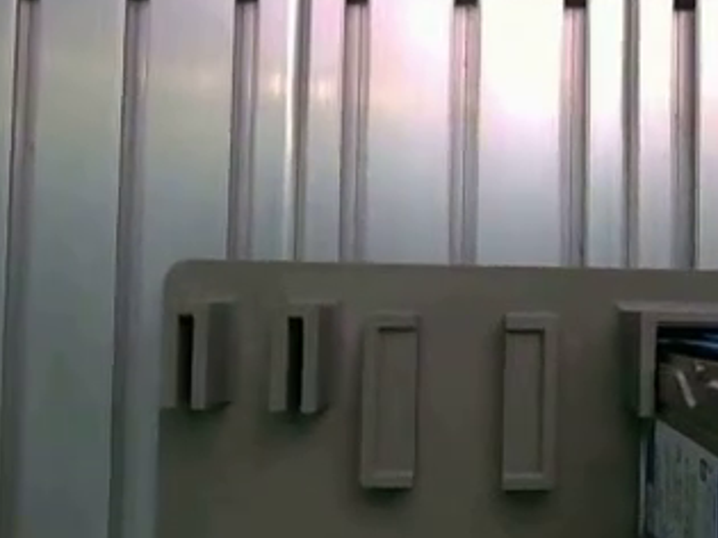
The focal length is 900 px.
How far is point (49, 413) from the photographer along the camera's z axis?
339 mm

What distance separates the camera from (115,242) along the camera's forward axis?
0.34m

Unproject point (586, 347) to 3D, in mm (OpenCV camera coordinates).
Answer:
(79, 27, 304)

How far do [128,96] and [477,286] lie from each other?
0.14 meters

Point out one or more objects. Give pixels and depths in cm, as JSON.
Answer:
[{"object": "disk", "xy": [707, 511], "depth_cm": 20.5}]

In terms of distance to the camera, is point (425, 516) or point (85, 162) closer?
point (425, 516)

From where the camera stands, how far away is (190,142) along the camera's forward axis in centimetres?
33.6

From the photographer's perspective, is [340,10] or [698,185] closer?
[698,185]

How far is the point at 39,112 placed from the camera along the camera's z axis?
0.34 metres

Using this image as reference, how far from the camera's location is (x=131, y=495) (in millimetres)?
333

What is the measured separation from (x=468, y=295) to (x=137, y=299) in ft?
0.39

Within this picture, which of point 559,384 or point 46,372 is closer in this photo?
point 559,384

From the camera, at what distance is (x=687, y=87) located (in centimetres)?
31.3

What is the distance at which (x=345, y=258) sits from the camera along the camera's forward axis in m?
0.33

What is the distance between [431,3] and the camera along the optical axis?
32.6 centimetres

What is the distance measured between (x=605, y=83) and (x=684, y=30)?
36 mm

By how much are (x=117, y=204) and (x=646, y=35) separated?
0.20 m

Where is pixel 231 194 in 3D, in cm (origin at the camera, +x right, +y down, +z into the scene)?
(-4.4, -2.6, 33.4)
